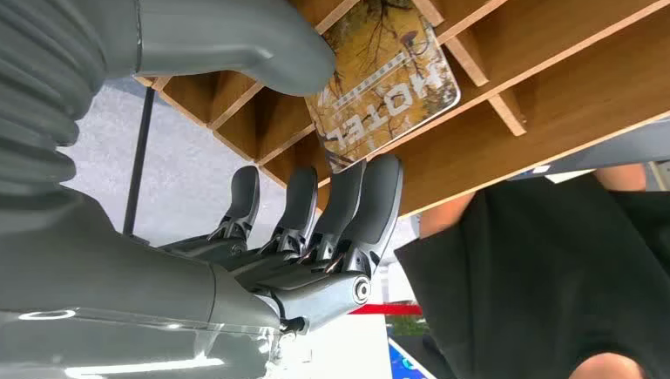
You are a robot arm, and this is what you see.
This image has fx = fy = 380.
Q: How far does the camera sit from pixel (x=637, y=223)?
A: ~631 millimeters
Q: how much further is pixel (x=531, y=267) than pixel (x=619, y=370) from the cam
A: ~118 millimeters
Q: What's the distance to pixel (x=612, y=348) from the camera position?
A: ~561 millimeters
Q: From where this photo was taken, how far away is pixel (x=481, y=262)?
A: ~678 millimeters
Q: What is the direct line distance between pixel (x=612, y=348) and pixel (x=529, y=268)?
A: ~156 millimeters
